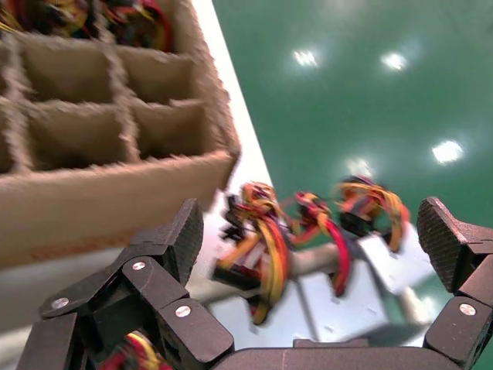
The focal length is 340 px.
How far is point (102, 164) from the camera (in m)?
0.393
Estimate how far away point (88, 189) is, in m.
0.301
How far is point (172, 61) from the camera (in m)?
0.399
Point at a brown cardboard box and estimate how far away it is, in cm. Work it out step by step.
Position in the image: (96, 135)
Endpoints: (70, 39), (103, 247)
Apparent size = √((103 − 70)² + (247 − 39)²) = 211 px
Actual size ≈ 23.9 cm
Distance from the camera = focal length × actual size ÷ apparent size = 340 × 23.9 ÷ 211 = 38.5 cm
